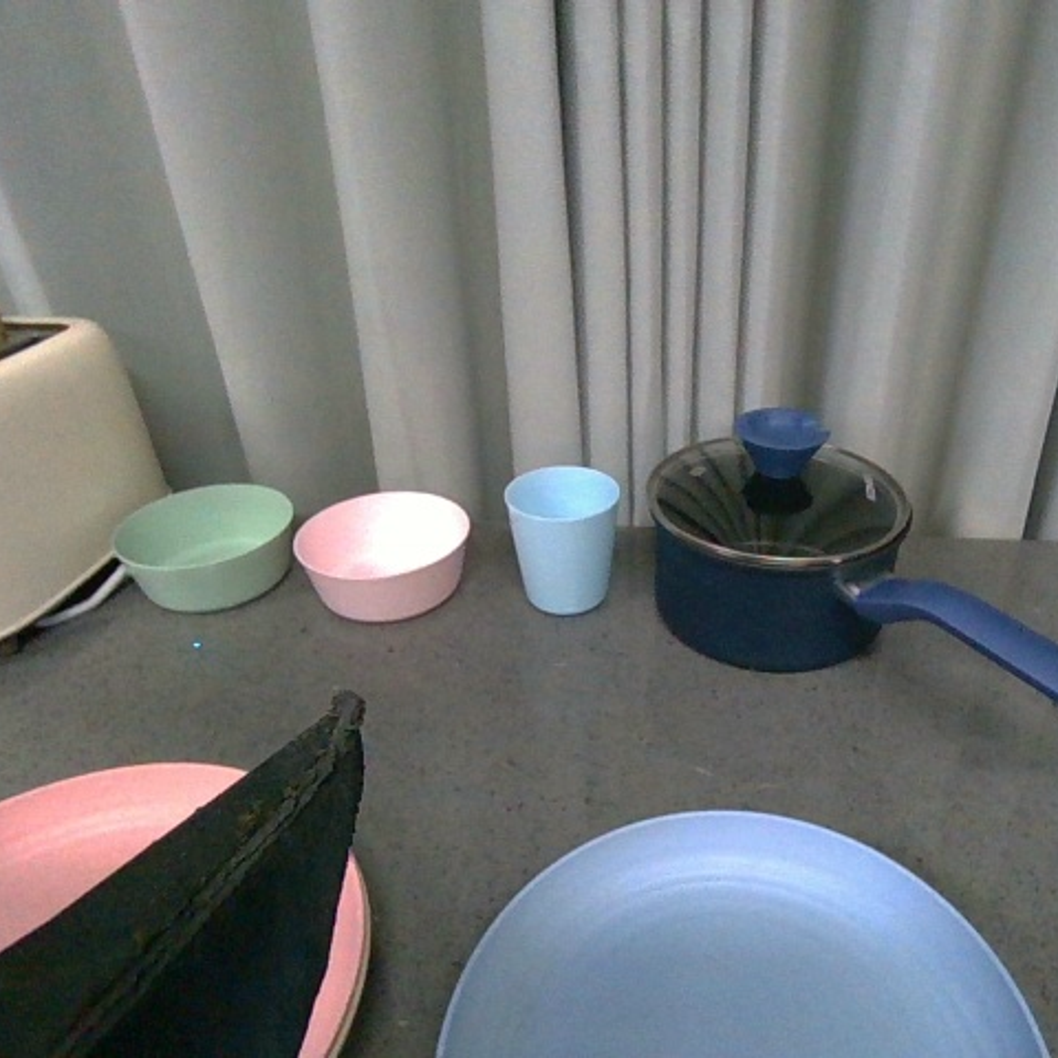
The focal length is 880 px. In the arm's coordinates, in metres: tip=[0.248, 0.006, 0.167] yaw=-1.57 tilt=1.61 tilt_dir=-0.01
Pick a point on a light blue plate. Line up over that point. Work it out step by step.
Light blue plate: at (746, 946)
Going straight down, the gripper lands: below the picture
Gap right in the picture ≈ 0.028 m
Gap up in the picture ≈ 0.174 m
Picture right, in the arm's axes = (cos(yaw), sin(yaw)) = (cos(-1.57), sin(-1.57)) = (0.001, -1.000)
Picture up, in the arm's axes = (-sin(yaw), cos(yaw)) = (1.000, 0.001)
Move = gap right × picture right + gap up × picture up = 0.028 × (0.001, -1.000) + 0.174 × (1.000, 0.001) = (0.174, -0.028) m
Goal = tip + move = (0.248, 0.006) + (0.174, -0.028) = (0.422, -0.022) m
Distance to move = √(0.174² + (-0.028)²) = 0.176 m
Lined up to begin with (within 0.02 m)? 0.176 ≥ 0.02, so no
